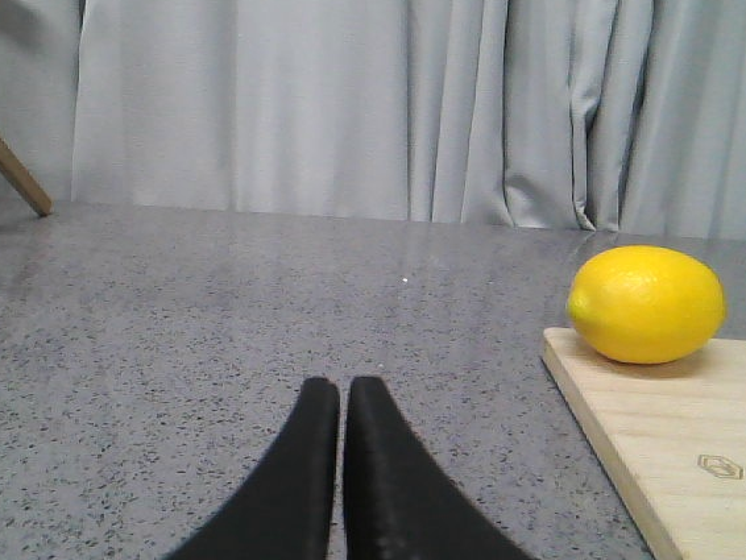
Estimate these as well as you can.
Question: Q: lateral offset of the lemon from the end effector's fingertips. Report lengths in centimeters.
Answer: right: 15.8 centimetres

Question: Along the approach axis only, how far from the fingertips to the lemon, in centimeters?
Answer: 20.1 centimetres

